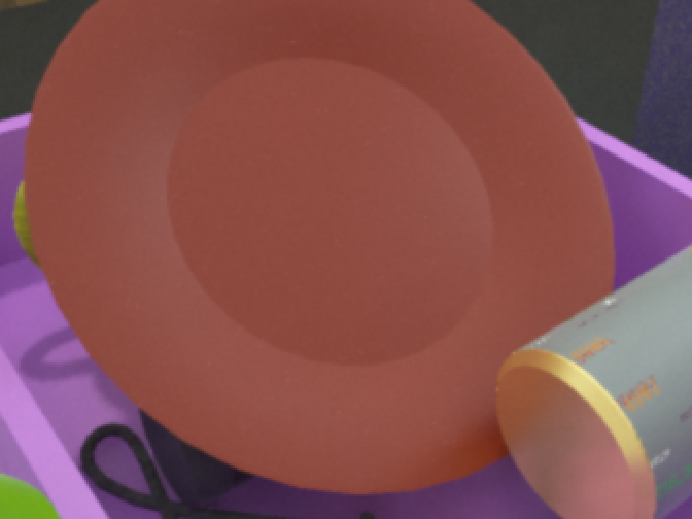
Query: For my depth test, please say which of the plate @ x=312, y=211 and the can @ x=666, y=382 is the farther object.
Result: the plate
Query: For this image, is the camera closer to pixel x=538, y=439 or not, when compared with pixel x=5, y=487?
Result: no
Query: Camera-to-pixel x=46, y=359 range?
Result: roughly 44.6 centimetres
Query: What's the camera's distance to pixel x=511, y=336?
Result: roughly 39.0 centimetres
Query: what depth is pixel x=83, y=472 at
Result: roughly 39.1 centimetres
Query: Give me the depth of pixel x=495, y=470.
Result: roughly 38.8 centimetres
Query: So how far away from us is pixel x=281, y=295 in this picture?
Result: roughly 37.3 centimetres
